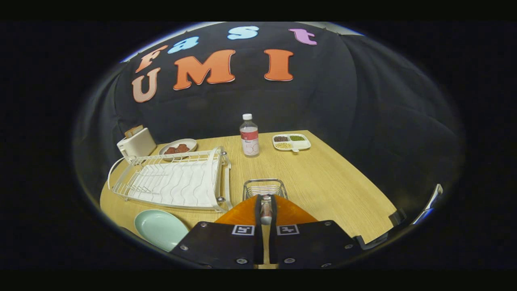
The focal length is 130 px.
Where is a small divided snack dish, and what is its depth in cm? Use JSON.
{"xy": [293, 142], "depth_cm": 58.4}
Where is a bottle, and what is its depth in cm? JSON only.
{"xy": [248, 127], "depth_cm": 42.7}
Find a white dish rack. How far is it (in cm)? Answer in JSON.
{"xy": [176, 183], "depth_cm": 34.2}
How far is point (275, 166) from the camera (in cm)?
45.2
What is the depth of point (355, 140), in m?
0.782
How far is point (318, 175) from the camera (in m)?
0.391
